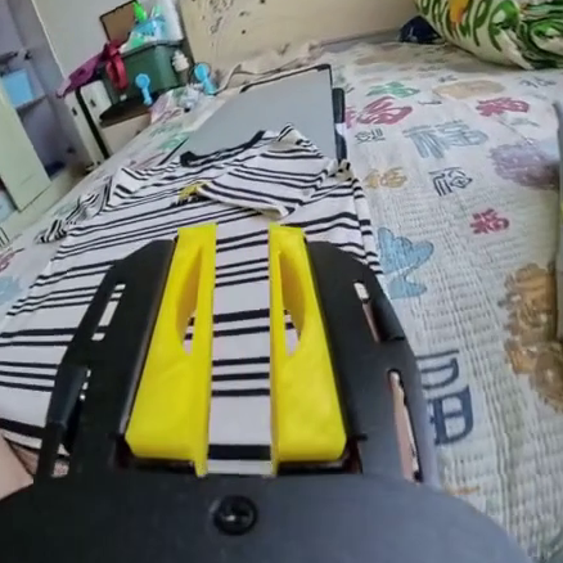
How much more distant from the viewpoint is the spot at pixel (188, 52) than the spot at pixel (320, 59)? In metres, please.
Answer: 0.49 m
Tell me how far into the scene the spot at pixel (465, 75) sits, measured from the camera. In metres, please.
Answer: 1.20 m
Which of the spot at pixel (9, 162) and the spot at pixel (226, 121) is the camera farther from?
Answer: the spot at pixel (9, 162)
